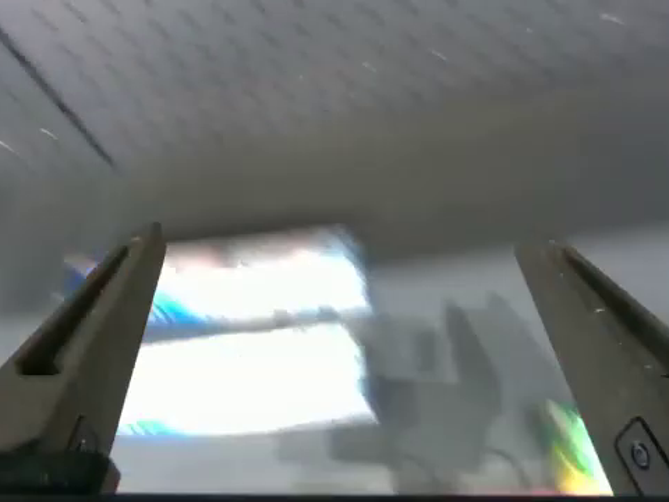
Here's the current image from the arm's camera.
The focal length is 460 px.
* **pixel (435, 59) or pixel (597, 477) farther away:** pixel (435, 59)
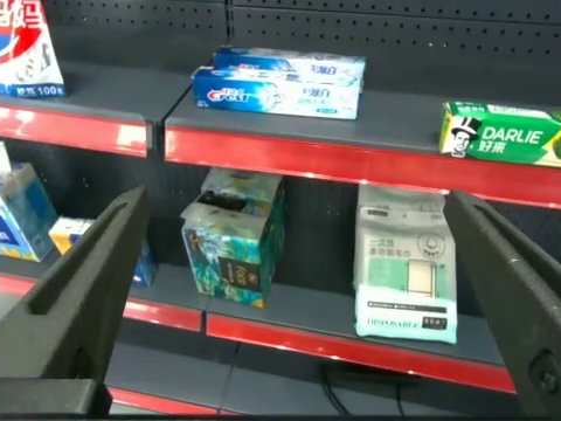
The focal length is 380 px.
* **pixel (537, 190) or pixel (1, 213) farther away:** pixel (1, 213)
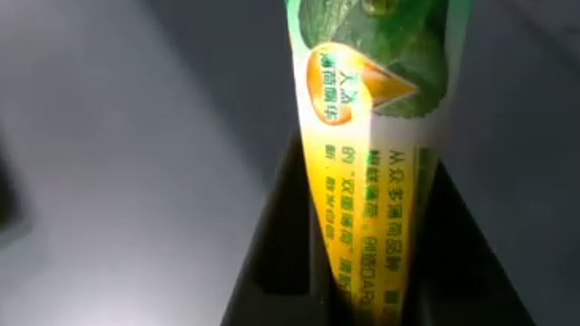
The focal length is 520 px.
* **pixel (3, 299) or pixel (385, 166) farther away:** pixel (3, 299)
